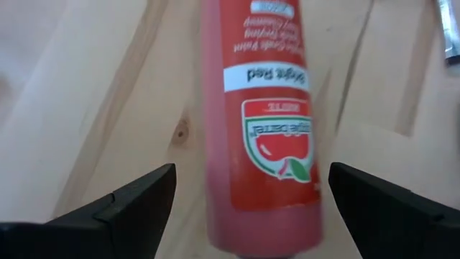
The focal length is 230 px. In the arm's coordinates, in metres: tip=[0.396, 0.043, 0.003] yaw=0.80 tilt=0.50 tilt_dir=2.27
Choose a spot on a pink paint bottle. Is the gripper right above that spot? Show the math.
Pink paint bottle: pixel (264, 196)
Where the gripper would land: (253, 172)
Gap right in the image ≈ -0.001 m
Gap up in the image ≈ -0.008 m
Image right, in the arm's axes = (cos(yaw), sin(yaw)) = (cos(0.80), sin(0.80)) = (0.697, 0.717)
Image up, in the arm's axes = (-sin(yaw), cos(yaw)) = (-0.717, 0.697)
Move = gap right × image right + gap up × image up = -0.001 × (0.697, 0.717) + (-0.008) × (-0.717, 0.697) = (0.005, -0.006) m
New position = tip + move = (0.396, 0.043) + (0.005, -0.006) = (0.401, 0.037) m
Distance to move = √(0.005² + (-0.006)²) = 0.008 m
Lined up (within 0.02 m)? 0.008 < 0.02, so yes
